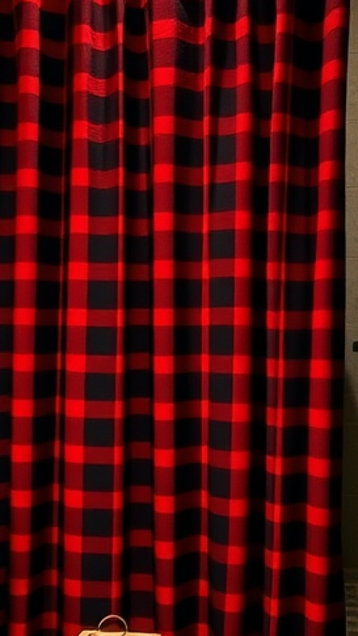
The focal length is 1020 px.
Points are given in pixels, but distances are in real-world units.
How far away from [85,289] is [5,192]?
0.36 meters

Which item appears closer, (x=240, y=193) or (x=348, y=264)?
(x=240, y=193)

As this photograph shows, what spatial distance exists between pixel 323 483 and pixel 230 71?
1.09 metres

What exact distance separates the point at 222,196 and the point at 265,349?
1.36 feet

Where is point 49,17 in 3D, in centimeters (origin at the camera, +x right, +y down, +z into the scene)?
(-35, -80, 280)

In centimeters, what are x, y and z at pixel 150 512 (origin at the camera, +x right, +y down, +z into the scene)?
(-8, 53, 278)

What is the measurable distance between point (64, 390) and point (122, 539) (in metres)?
0.44

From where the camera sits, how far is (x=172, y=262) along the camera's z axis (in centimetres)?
270

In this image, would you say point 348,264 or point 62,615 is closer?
point 62,615

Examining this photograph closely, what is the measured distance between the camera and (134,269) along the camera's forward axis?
9.11 feet

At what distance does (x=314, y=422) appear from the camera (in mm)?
2602

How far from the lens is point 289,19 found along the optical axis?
2639 mm

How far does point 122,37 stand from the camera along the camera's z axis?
2.75 metres

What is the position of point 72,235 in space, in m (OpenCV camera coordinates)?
(-0.28, -0.22, 2.74)

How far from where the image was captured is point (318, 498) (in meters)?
2.59

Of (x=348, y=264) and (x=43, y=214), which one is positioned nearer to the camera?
(x=43, y=214)

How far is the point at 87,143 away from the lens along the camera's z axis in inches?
108

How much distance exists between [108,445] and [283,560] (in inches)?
21.7

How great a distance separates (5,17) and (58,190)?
488 millimetres

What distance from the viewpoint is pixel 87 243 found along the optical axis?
274cm

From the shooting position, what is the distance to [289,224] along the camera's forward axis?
268 centimetres
